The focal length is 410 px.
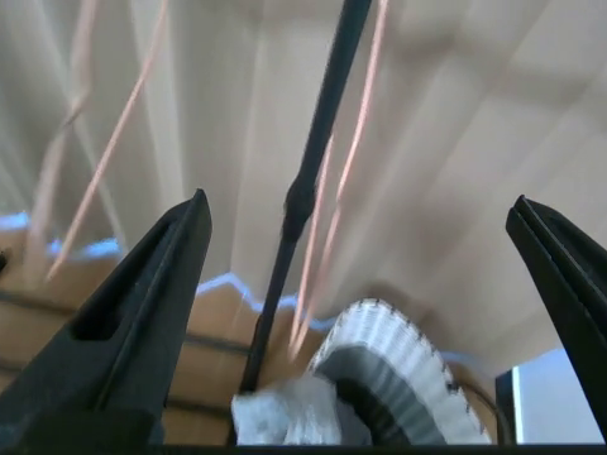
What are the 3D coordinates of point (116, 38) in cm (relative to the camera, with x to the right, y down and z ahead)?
(-25.7, -26.2, 58.9)

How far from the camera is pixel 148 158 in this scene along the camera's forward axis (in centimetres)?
81.2

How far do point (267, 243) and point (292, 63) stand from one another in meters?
0.513

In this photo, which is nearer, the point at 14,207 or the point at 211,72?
the point at 211,72

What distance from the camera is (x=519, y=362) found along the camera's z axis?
1.055m

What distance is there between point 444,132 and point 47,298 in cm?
102.9

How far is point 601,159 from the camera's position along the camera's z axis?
64.9 cm

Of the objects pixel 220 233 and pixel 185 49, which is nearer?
pixel 185 49

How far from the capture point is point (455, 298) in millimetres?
1102

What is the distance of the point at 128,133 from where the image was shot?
2.414 feet

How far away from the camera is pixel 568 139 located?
0.639 metres

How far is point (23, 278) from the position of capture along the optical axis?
43.20 inches

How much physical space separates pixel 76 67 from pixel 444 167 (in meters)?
0.607

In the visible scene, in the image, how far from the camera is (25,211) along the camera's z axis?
1.056 m

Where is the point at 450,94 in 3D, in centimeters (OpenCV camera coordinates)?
(22.0, -19.9, 59.8)

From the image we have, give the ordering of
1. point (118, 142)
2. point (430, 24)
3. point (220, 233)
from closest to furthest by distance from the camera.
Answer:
point (430, 24)
point (118, 142)
point (220, 233)

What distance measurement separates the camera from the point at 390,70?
57.5cm

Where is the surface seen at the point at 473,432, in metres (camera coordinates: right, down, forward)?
(0.285, 0.344, 0.665)

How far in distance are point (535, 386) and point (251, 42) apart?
3.329 feet

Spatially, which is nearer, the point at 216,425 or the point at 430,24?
the point at 430,24

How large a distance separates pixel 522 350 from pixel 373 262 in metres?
0.460

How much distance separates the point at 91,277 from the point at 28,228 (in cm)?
22.0

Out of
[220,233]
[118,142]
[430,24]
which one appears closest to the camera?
[430,24]
